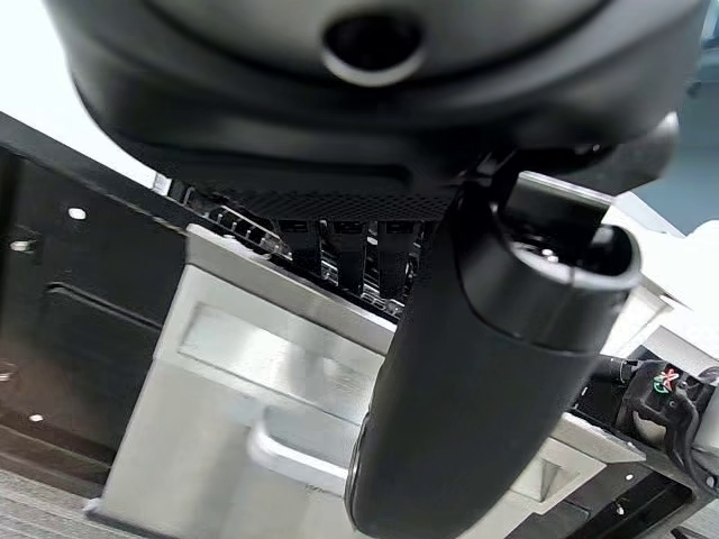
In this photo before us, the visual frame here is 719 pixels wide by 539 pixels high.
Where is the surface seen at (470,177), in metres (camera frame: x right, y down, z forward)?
(0.019, -0.021, 0.067)

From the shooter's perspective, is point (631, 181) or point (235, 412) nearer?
point (631, 181)

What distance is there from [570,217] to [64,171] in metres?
0.228

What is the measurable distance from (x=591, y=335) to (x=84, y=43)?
9.1 centimetres

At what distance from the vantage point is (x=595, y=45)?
0.138 feet

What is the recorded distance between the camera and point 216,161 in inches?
2.54

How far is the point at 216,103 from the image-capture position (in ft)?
0.180

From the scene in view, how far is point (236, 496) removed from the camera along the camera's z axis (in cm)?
25.0

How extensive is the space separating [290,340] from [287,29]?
6.16 inches

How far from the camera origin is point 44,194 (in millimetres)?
179

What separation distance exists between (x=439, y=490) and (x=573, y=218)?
76 millimetres

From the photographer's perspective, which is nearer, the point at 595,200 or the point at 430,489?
the point at 595,200

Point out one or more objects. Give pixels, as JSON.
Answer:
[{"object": "dishwasher door", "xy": [271, 383]}]

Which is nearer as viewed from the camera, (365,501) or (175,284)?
(365,501)

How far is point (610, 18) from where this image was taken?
0.128 ft

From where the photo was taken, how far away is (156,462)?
235 millimetres

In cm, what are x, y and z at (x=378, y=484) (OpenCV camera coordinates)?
(0.1, 6.3, 10.6)

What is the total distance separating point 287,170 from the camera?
0.063m
